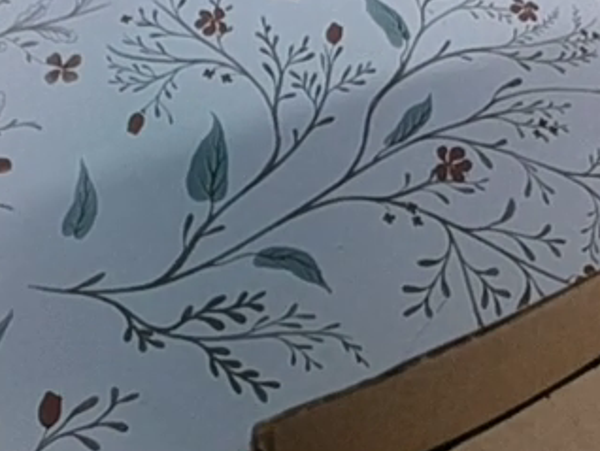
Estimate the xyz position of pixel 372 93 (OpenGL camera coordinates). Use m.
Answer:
(0.027, 0.049, -0.236)

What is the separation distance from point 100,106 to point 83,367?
0.090 meters

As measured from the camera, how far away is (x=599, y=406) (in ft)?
0.387

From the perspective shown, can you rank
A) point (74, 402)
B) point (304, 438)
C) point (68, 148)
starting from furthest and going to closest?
1. point (68, 148)
2. point (74, 402)
3. point (304, 438)

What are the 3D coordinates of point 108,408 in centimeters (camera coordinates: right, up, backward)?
(-6.0, -5.7, -19.0)

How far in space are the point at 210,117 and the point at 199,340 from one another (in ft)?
0.254

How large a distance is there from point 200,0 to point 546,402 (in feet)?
0.620

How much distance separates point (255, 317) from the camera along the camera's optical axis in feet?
0.677

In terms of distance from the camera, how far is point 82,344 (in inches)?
7.64

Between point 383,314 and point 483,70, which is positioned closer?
point 383,314

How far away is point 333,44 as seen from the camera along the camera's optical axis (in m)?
0.239

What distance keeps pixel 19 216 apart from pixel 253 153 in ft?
0.272

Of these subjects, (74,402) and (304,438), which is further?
(74,402)

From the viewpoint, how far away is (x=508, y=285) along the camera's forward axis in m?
0.225

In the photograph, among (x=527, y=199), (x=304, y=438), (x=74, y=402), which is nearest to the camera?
(x=304, y=438)

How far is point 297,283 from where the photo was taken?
8.33 inches

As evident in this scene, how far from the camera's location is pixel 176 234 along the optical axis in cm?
20.9

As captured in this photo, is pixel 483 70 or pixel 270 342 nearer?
pixel 270 342

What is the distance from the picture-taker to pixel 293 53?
0.235m

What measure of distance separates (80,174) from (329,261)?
0.293 ft

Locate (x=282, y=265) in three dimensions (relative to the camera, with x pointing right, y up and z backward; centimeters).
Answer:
(-0.6, -1.3, -21.2)

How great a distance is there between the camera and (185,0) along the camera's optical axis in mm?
233

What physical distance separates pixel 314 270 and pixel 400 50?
95mm
